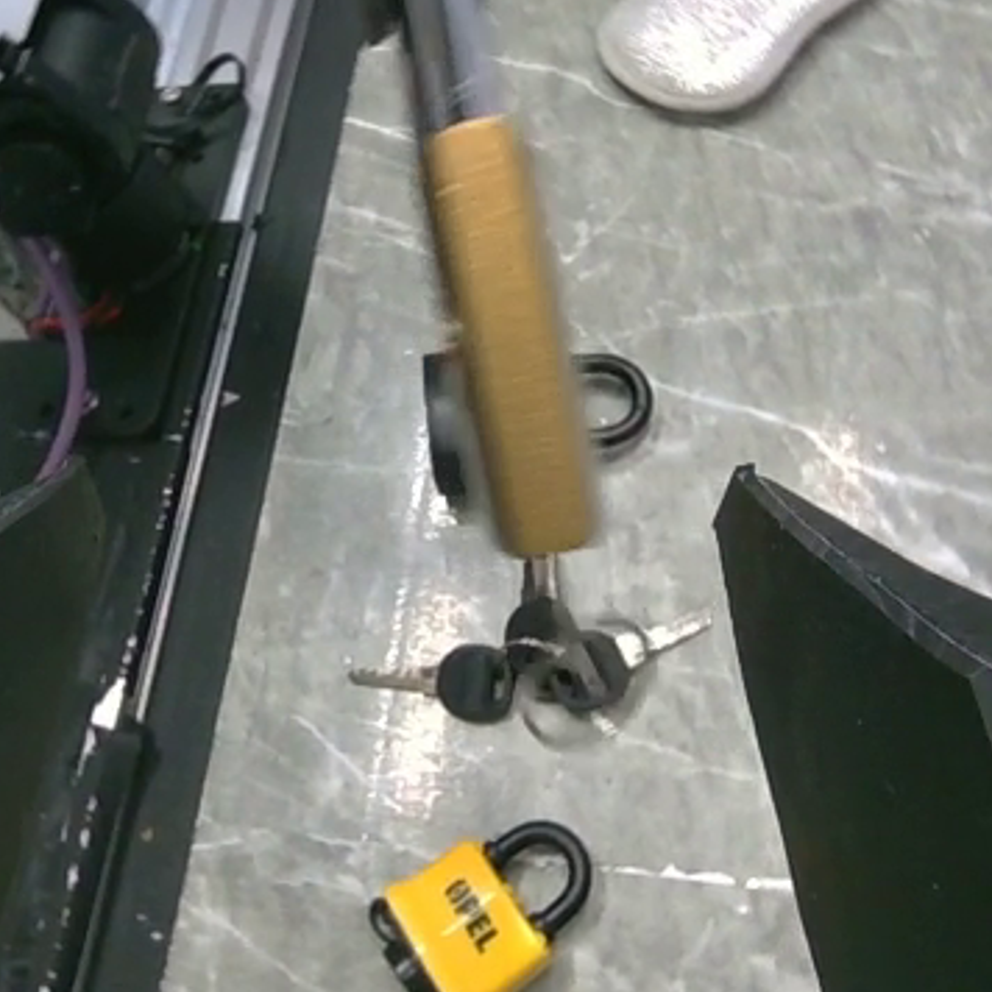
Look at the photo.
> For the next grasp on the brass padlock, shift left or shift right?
My answer: right.
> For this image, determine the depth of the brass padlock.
Approximately 33.4 cm.
